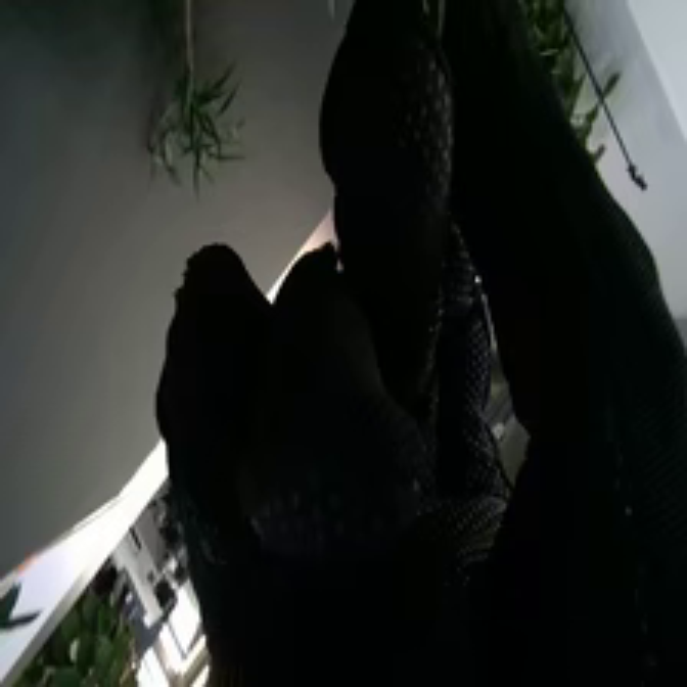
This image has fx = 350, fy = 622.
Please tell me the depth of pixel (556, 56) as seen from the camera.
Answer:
198.3 centimeters or so.
